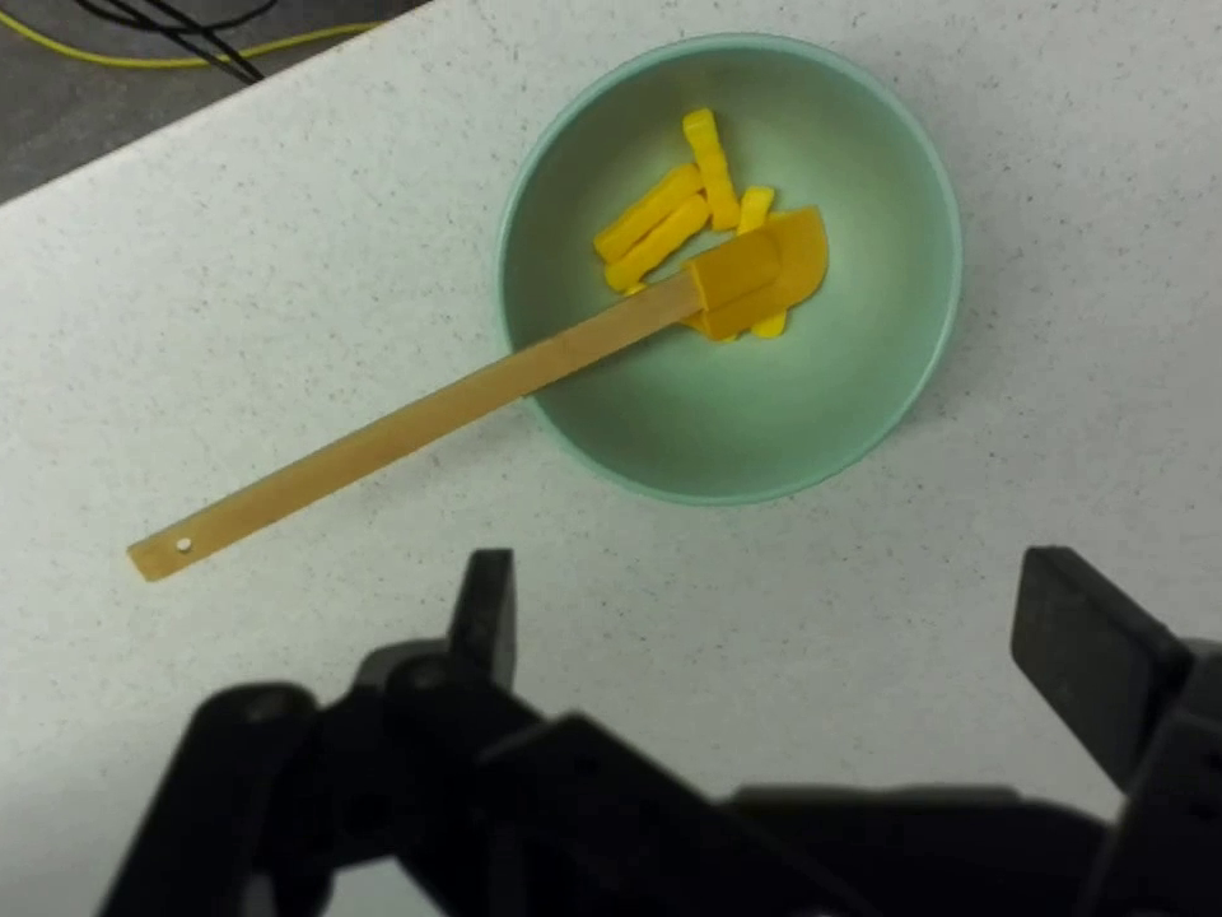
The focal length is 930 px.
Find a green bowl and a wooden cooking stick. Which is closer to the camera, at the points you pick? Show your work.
Green bowl: at (710, 422), depth ≈ 41.1 cm
Wooden cooking stick: at (416, 424), depth ≈ 33.1 cm
Comparison: 33.1 < 41.1
Answer: wooden cooking stick
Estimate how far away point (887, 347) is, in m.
0.376
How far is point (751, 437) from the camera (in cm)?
39.8
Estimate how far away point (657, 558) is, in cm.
46.8
